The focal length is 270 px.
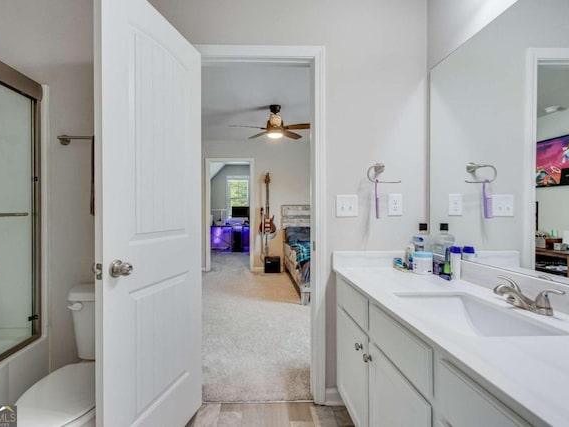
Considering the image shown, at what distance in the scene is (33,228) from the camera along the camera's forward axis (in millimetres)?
1534

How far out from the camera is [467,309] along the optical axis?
3.99ft

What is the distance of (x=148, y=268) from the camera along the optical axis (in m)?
1.20

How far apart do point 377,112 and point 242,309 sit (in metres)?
2.60

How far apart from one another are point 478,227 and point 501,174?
299mm

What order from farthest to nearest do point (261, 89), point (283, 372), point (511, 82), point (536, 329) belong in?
point (261, 89) > point (283, 372) > point (511, 82) > point (536, 329)

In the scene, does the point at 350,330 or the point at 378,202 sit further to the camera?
the point at 378,202

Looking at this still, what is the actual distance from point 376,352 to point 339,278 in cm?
52

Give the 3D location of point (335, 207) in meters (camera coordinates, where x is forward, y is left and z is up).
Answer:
(1.73, -0.31, 0.04)

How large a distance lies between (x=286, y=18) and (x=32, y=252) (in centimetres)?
205

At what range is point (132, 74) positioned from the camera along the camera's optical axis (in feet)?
3.72

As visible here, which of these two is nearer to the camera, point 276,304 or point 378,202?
point 378,202

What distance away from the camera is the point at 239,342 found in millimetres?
2451

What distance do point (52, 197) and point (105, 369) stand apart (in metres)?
1.13

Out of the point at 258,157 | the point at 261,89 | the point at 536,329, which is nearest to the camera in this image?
the point at 536,329

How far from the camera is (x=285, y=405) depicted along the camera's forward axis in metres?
1.68

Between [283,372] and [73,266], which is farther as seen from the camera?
[283,372]

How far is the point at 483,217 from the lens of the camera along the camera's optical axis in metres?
1.43

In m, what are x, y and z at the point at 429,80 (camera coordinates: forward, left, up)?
(1.76, -0.90, 0.83)

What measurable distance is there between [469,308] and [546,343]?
1.45ft

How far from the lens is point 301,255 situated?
3.95 m

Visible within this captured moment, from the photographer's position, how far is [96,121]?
1.01 meters

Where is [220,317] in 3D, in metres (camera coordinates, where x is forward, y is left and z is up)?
(3.02, 0.71, -1.15)
